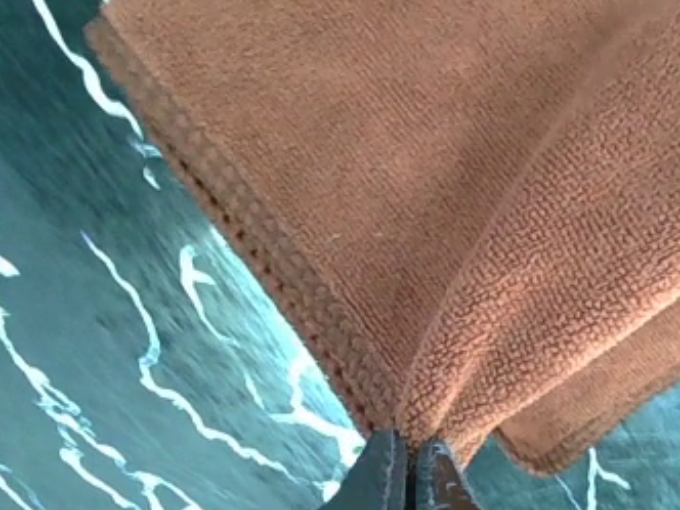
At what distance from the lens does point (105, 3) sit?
182 millimetres

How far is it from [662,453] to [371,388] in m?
0.114

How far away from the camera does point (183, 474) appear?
22.5cm

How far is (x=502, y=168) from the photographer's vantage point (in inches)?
6.49

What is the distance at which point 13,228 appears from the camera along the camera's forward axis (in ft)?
0.687

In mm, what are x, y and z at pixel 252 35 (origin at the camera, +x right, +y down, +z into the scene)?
(-18, -45, 177)

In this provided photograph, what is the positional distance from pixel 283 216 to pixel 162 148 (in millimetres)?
32

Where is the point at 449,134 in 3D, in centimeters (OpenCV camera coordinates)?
(2.3, -2.5, 17.1)

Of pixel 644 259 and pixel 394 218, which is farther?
pixel 394 218

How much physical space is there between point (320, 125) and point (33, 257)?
0.283 ft

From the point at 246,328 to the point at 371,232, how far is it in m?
0.061

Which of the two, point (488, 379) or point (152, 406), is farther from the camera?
point (152, 406)

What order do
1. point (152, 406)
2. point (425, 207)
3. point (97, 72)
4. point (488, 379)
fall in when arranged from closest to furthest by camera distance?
point (488, 379) < point (425, 207) < point (97, 72) < point (152, 406)

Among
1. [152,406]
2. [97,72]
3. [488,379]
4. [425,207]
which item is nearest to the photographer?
[488,379]

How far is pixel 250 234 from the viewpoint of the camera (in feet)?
0.556

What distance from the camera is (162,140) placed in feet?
0.590

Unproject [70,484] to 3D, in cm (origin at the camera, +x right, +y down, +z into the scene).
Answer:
(-7.6, 6.5, 22.7)

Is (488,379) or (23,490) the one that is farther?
(23,490)

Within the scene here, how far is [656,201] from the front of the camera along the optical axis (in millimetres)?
139

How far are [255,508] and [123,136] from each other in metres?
0.107

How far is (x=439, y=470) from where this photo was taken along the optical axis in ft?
0.389

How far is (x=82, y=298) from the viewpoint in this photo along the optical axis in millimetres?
213

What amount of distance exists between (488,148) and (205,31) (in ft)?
0.209
